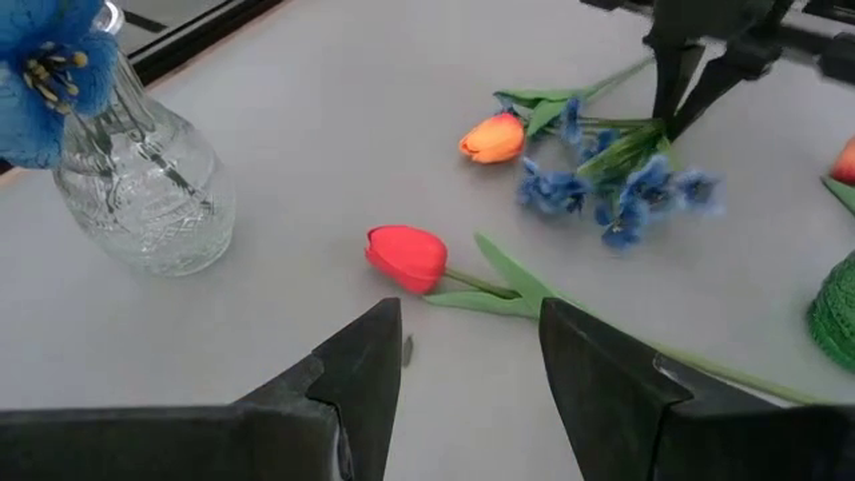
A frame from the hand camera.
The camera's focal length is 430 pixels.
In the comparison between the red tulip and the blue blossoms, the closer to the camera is the red tulip.
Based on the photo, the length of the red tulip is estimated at 2 inches.
